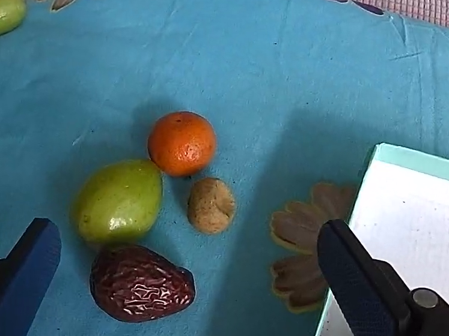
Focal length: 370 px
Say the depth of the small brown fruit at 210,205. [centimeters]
16.5 centimeters.
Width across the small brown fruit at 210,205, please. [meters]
0.023 meters.
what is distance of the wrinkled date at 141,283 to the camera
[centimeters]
13.8 centimeters.
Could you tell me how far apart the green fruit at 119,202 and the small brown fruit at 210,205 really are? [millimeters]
41 millimeters.
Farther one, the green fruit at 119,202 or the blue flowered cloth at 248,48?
The blue flowered cloth.
